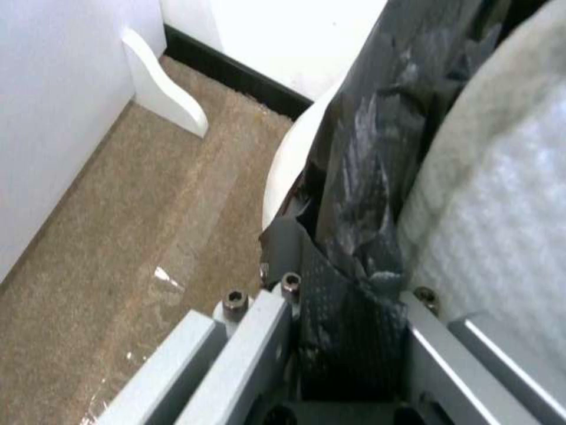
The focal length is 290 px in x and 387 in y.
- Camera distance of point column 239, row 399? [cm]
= 6.3
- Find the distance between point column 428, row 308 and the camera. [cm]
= 9.6
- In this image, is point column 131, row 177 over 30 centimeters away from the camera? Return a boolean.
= True
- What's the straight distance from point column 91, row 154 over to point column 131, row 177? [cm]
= 6.4
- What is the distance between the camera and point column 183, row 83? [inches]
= 22.2
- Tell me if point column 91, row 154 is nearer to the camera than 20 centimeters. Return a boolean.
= False
